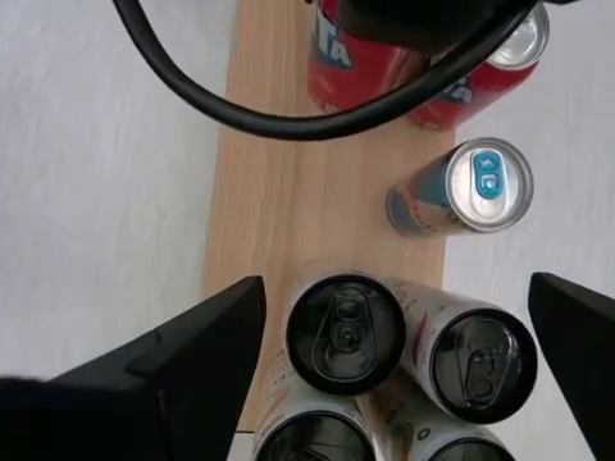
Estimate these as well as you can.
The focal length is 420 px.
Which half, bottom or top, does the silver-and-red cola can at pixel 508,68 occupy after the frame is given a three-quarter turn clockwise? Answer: top
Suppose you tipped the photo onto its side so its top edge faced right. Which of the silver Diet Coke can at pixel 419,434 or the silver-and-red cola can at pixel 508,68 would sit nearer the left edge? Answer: the silver Diet Coke can
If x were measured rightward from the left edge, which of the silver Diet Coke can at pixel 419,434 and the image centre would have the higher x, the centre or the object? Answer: the object
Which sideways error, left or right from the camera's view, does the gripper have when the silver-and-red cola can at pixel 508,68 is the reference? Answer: left
